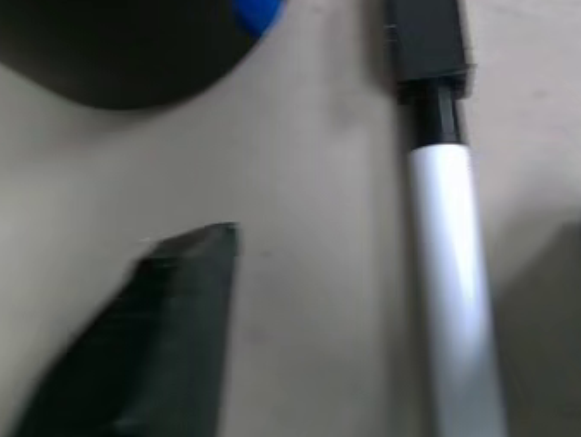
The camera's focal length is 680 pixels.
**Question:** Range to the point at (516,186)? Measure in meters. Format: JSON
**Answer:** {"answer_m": 0.109}

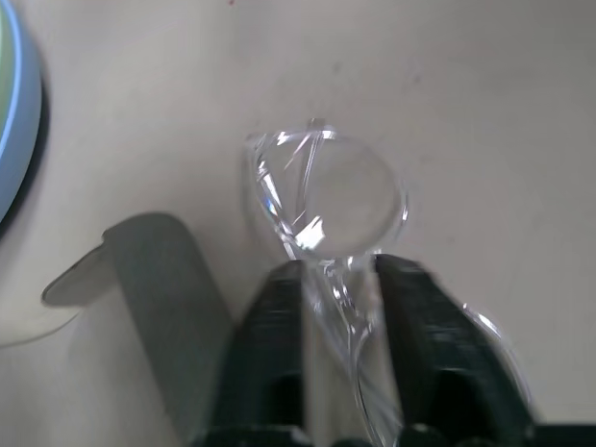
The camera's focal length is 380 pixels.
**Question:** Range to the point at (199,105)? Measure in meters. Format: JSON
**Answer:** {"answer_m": 0.148}

